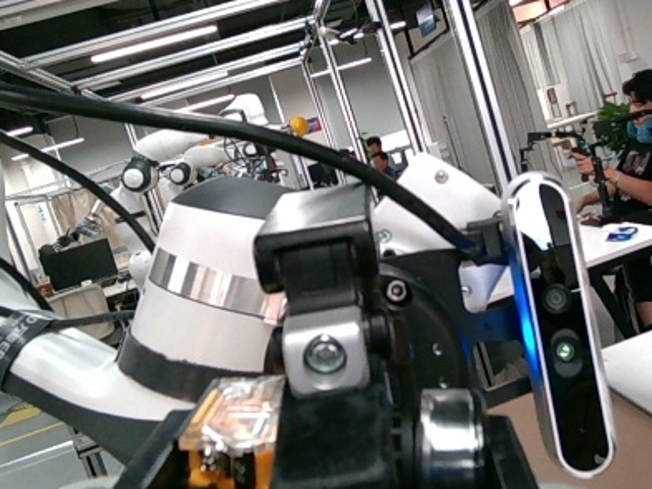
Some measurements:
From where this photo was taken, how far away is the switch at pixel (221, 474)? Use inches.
About 7.3 in
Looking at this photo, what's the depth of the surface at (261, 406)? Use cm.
About 20.3 cm
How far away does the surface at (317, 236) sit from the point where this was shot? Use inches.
About 7.8 in
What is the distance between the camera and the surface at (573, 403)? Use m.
About 0.228 m
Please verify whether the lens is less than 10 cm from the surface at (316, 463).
No
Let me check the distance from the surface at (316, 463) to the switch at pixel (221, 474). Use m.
About 0.029 m
